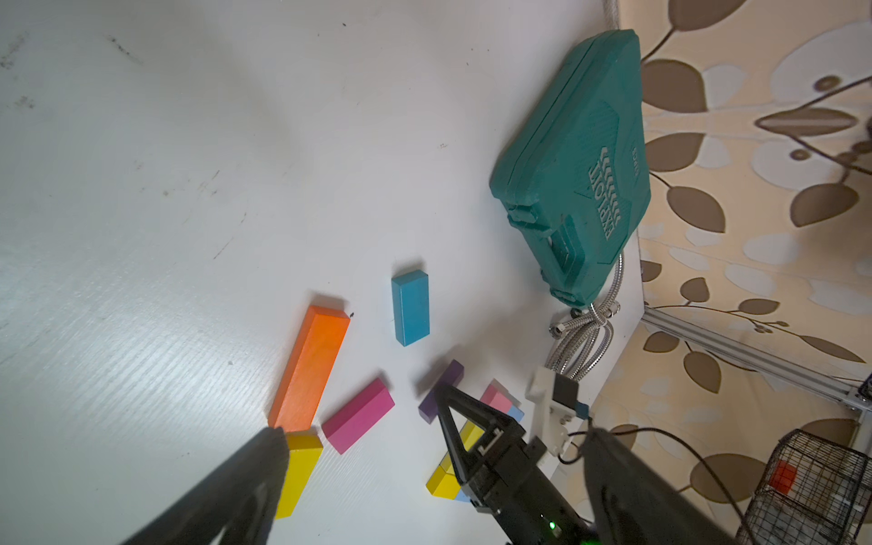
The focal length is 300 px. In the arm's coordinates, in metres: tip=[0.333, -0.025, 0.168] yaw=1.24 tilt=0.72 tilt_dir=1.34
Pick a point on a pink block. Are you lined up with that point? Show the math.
Pink block: at (346, 426)
Where the gripper would land if lowered straight down: (282, 280)
Error right in the picture ≈ 0.023 m
Error up in the picture ≈ -0.132 m
Picture right, in the arm's axes = (cos(yaw), sin(yaw)) = (cos(1.24), sin(1.24)) = (0.325, 0.946)
Picture up, in the arm's axes = (-sin(yaw), cos(yaw)) = (-0.946, 0.325)
Move = error right * picture right + error up * picture up = 0.023 * (0.325, 0.946) + (-0.132) * (-0.946, 0.325) = (0.132, -0.021) m
Goal = tip + move = (0.333, -0.025) + (0.132, -0.021) = (0.465, -0.046) m
Length of the move = sqrt(0.132^2 + (-0.021)^2) = 0.134 m
Lined up (within 0.02 m)? 0.134 >= 0.02, so no
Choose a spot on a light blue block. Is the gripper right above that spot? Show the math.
Light blue block: at (410, 286)
Where the gripper would land if lowered straight down: (282, 280)
Error right in the picture ≈ 0.092 m
Error up in the picture ≈ -0.028 m
Picture right, in the arm's axes = (cos(yaw), sin(yaw)) = (cos(1.24), sin(1.24)) = (0.325, 0.946)
Picture up, in the arm's axes = (-sin(yaw), cos(yaw)) = (-0.946, 0.325)
Move = error right * picture right + error up * picture up = 0.092 * (0.325, 0.946) + (-0.028) * (-0.946, 0.325) = (0.056, 0.078) m
Goal = tip + move = (0.333, -0.025) + (0.056, 0.078) = (0.389, 0.053) m
Length of the move = sqrt(0.056^2 + 0.078^2) = 0.096 m
Lined up (within 0.02 m)? 0.096 >= 0.02, so no
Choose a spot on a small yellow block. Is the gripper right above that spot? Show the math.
Small yellow block: at (443, 485)
Where the gripper would land if lowered straight down: (282, 280)
Error right in the picture ≈ 0.132 m
Error up in the picture ≈ -0.309 m
Picture right, in the arm's axes = (cos(yaw), sin(yaw)) = (cos(1.24), sin(1.24)) = (0.325, 0.946)
Picture up, in the arm's axes = (-sin(yaw), cos(yaw)) = (-0.946, 0.325)
Move = error right * picture right + error up * picture up = 0.132 * (0.325, 0.946) + (-0.309) * (-0.946, 0.325) = (0.335, 0.024) m
Goal = tip + move = (0.333, -0.025) + (0.335, 0.024) = (0.668, -0.001) m
Length of the move = sqrt(0.335^2 + 0.024^2) = 0.336 m
Lined up (within 0.02 m)? 0.336 >= 0.02, so no
